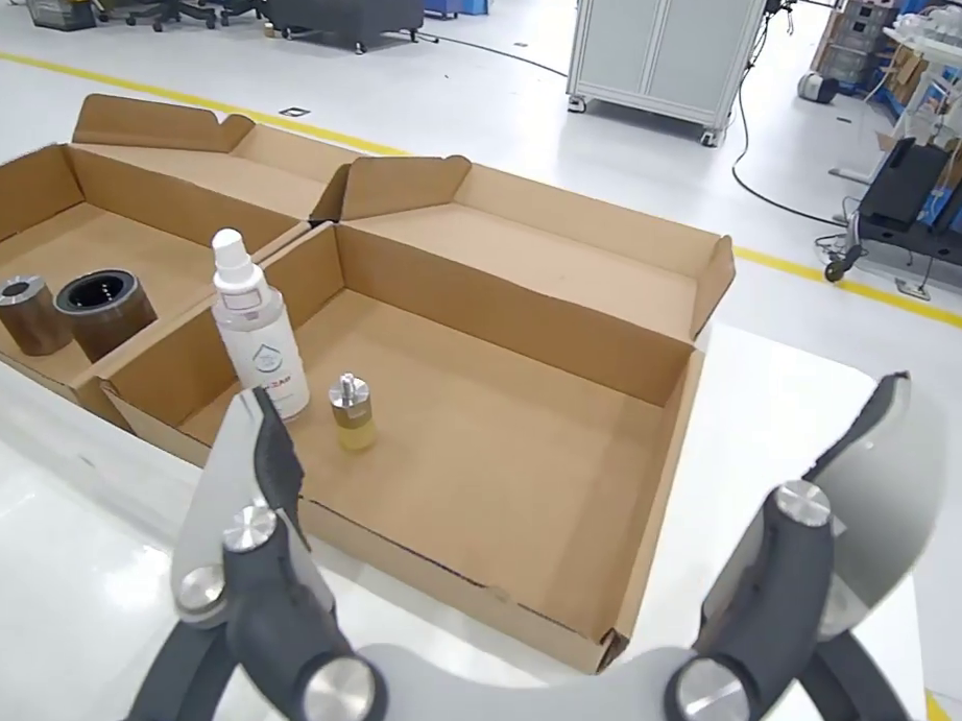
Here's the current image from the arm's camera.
**Question:** If someone looked at this image through the back of the sheet, on which side of the white spray bottle at (253, 336) would they see the small metal cylinder at (21, 314), left or right?
**Answer:** right

**Question:** If someone at the camera is told to take the rightmost of the two, which do they pick, the white spray bottle at (253, 336) or the small metal cylinder at (21, 314)?
**Answer:** the white spray bottle

